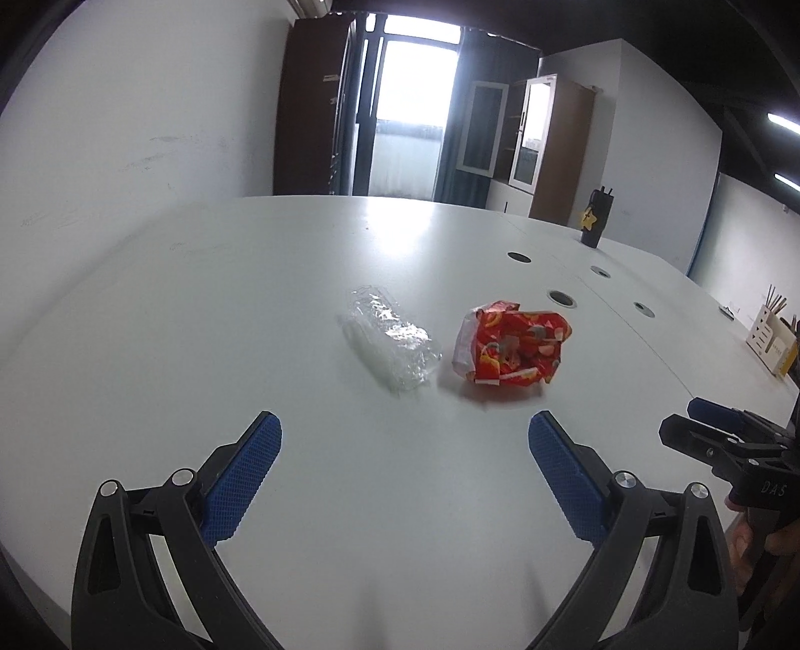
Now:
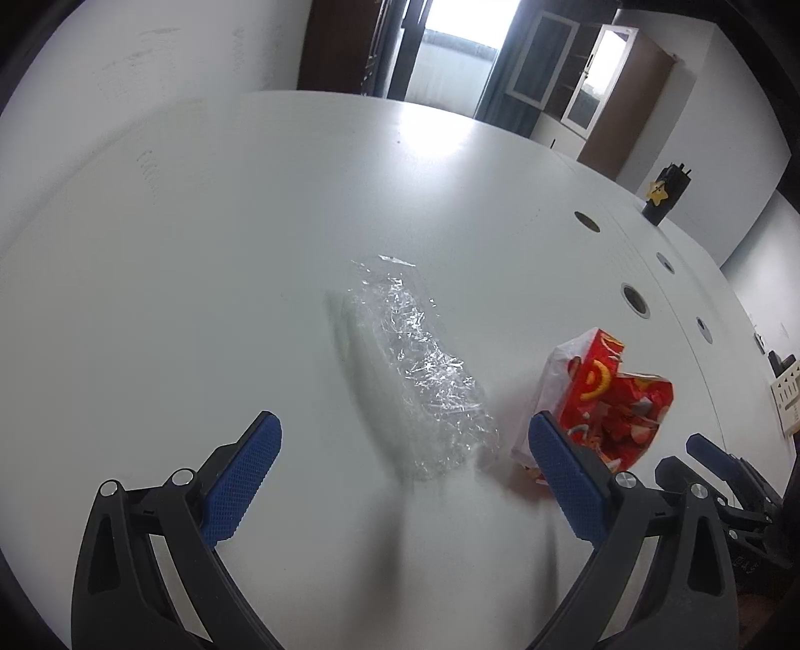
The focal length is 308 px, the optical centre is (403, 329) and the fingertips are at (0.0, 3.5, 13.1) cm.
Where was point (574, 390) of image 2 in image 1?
[480, 324]
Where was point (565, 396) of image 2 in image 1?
[475, 327]
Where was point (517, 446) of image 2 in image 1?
[456, 360]
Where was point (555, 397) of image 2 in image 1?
[471, 332]
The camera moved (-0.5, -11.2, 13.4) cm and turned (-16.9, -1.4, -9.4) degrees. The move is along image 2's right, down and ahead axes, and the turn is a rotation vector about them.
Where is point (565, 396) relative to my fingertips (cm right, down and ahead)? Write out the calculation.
Same point in image 1: (475, 327)
Lens distortion: large, but it mostly cancels out here
Without the rotation = (475, 327) rotated by (16.9, 1.4, 9.4) degrees = (493, 247)
Disparity in y = 247 - 396 = -149 px
Pixels from centre = 247 - 329 = -82 px
Depth = (focal length · move down - pixels from centre · move ahead) / disparity = (308 · (-11.2) - (-82) · 13.4) / (-149) = (-3449.6 - (-1098.8)) / (-149) = -2350.8 / (-149) = 15.8 cm
Right of the camera ≈ 9.4 cm
Down from the camera ≈ 3.8 cm
Offset = (right, down, depth) - fingertips = (9.4, 3.8, 15.8) - (0.0, 3.5, 13.1) = (9.4, 0.3, 2.7) cm
Between the fingers? no
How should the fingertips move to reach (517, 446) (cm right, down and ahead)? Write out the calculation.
Same point in image 1: (456, 360)
Lens distortion: large, but it mostly cancels out here
Without the rotation = (456, 360) rotated by (16.9, 1.4, 9.4) degrees = (466, 278)
Disparity in y = 278 - 446 = -168 px
Pixels from centre = 278 - 329 = -51 px
Depth = (focal length · move down - pixels from centre · move ahead) / disparity = (308 · (-11.2) - (-51) · 13.4) / (-168) = (-3449.6 - (-683.4)) / (-168) = -2766.2 / (-168) = 16.5 cm
Right of the camera ≈ 6.8 cm
Down from the camera ≈ 6.9 cm
Offset = (right, down, depth) - fingertips = (6.8, 6.9, 16.5) - (0.0, 3.5, 13.1) = (6.8, 3.4, 3.4) cm
Between the fingers? no
